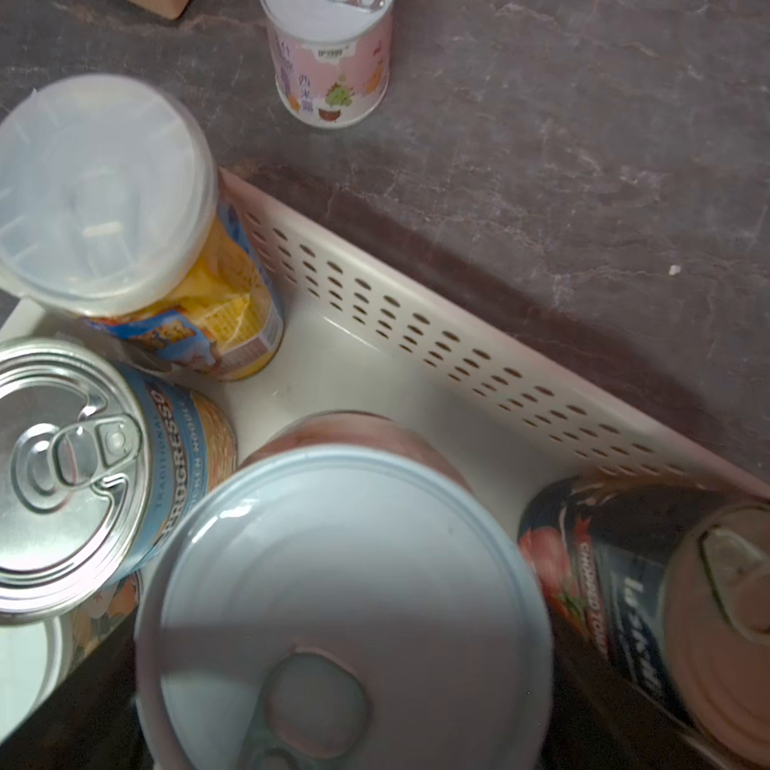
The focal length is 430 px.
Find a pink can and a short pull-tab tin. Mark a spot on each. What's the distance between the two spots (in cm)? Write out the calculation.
Pink can: at (330, 38), depth ≈ 22.6 cm
Short pull-tab tin: at (740, 565), depth ≈ 13.1 cm
Gap across the image ≈ 25.3 cm
Depth gap = 22.6 - 13.1 = 9.5 cm
Distance = √(gap across the image² + depth gap²) = √(25.3² + 9.5²) = 27.0 cm
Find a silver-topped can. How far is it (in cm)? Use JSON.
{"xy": [60, 455], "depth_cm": 14.5}
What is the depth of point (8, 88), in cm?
29.6
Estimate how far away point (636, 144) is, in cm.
27.4
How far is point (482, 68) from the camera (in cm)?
28.6
